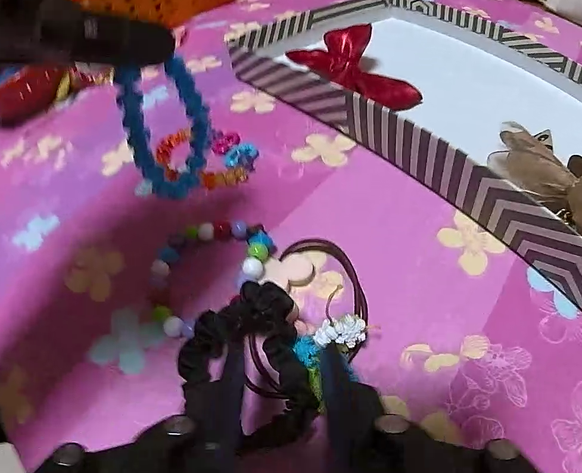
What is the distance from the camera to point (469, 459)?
0.066 metres

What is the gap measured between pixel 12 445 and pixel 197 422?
5.68 inches

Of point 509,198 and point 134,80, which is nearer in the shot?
point 134,80

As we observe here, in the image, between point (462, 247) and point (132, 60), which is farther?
point (462, 247)

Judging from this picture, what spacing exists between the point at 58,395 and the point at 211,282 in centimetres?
10.1

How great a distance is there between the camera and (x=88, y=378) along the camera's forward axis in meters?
0.150

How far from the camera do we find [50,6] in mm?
62

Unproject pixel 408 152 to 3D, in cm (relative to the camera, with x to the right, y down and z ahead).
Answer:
(6.5, -4.7, 19.4)

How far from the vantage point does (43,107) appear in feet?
1.227

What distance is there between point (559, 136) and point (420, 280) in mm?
186

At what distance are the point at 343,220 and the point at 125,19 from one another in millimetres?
141

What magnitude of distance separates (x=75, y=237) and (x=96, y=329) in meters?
0.077

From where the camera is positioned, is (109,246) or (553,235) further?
(109,246)

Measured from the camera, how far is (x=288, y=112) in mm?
265

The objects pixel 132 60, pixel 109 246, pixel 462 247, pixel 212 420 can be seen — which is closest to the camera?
pixel 212 420

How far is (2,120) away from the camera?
0.394 metres

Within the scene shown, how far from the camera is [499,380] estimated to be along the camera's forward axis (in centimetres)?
12.9

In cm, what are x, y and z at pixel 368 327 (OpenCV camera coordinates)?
(3.4, 3.9, 15.3)

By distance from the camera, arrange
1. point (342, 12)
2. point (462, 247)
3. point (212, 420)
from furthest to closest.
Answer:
point (342, 12) → point (462, 247) → point (212, 420)

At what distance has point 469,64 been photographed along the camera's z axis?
0.955 feet

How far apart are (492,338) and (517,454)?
8.9cm

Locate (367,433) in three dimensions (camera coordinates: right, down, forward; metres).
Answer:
(0.019, 0.046, 0.076)

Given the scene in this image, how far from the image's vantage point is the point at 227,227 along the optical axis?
0.192 m
